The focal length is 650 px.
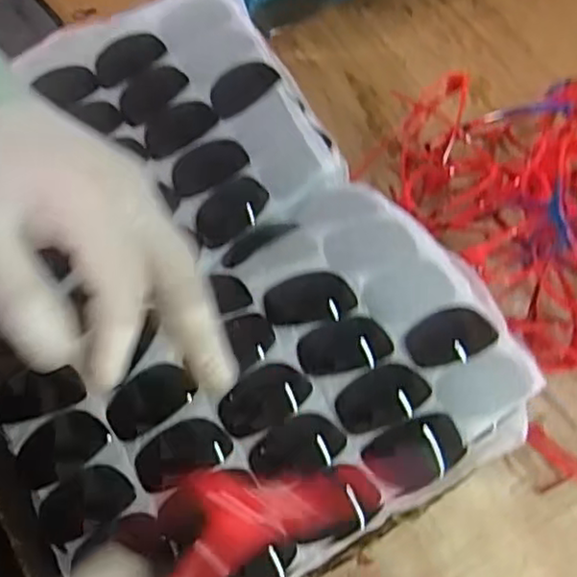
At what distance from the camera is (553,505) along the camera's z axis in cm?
50.3

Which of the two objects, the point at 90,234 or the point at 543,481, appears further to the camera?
the point at 543,481

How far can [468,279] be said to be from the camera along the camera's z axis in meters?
0.43

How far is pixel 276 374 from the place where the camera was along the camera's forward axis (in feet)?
1.30

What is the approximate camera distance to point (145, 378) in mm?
389

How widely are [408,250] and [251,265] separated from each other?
10.0 cm

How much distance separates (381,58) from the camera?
629 millimetres

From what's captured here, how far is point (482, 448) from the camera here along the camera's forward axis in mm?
400

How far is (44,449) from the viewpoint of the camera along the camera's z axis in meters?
0.45

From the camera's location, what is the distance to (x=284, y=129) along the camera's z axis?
1.495 ft

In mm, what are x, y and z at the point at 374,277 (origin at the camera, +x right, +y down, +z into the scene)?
(52, -7, 421)

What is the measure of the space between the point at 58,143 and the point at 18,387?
0.23 meters

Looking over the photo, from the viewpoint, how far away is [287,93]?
46.6cm

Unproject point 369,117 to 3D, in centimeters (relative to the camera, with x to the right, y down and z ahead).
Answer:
(7.1, -15.5, 60.7)

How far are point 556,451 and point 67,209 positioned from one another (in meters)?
0.42

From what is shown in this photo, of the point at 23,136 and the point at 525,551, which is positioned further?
the point at 525,551

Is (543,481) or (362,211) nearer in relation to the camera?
(362,211)

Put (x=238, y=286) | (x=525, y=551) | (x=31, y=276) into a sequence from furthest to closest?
(x=525, y=551) → (x=238, y=286) → (x=31, y=276)

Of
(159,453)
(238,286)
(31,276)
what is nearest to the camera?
(31,276)

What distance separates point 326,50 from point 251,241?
10.95 inches

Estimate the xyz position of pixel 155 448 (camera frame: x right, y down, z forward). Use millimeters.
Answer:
(-77, 92, 370)

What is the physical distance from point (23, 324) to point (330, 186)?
0.27 metres

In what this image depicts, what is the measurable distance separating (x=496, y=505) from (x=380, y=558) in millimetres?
94
